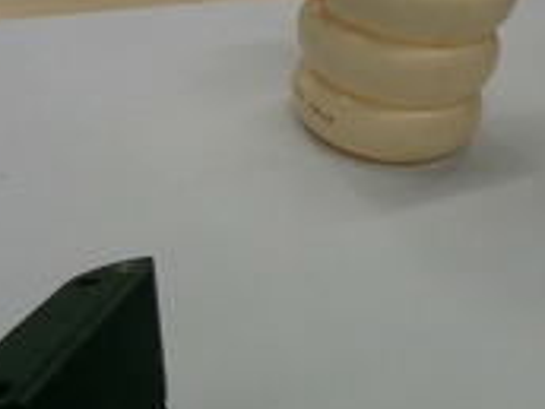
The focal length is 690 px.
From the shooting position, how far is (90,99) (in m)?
0.377

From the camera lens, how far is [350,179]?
1.108 ft

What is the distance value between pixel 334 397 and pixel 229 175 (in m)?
0.134

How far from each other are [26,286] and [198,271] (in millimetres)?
62

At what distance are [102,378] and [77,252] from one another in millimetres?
210

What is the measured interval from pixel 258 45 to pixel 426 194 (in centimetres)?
17.2

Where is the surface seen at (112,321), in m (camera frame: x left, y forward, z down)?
(0.018, 0.083, 0.014)

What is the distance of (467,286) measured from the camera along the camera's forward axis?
0.918ft

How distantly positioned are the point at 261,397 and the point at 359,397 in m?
0.033

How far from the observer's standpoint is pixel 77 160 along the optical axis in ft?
1.090

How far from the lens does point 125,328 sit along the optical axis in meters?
0.086

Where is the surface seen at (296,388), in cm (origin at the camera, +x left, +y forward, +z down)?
(-0.8, 23.3, 6.3)

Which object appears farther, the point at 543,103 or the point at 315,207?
the point at 543,103

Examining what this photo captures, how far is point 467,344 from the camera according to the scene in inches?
10.02

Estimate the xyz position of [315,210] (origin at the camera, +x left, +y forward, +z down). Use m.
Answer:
(-0.020, 0.315, 0.003)

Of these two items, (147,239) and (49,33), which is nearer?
(147,239)

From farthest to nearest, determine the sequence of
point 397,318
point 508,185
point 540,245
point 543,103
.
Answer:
1. point 543,103
2. point 508,185
3. point 540,245
4. point 397,318

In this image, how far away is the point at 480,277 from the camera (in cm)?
28.5

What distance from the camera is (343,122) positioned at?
34.0 cm

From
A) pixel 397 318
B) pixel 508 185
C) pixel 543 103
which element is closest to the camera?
pixel 397 318

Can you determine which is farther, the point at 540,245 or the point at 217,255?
the point at 540,245

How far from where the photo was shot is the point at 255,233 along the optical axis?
30.0 cm

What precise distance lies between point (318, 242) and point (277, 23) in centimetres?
23.2
